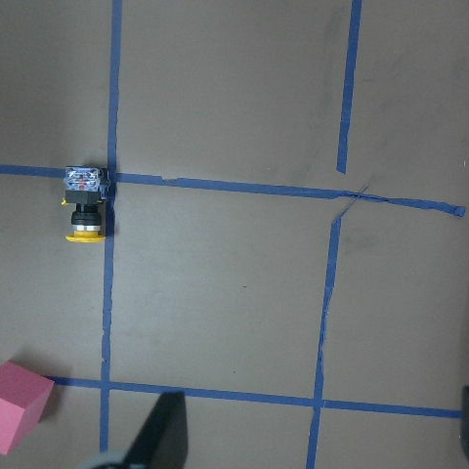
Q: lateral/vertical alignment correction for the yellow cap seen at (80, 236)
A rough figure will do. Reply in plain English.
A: Slide 23cm left and 3cm up.
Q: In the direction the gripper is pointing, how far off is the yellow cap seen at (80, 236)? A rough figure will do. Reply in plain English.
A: Still 30cm.
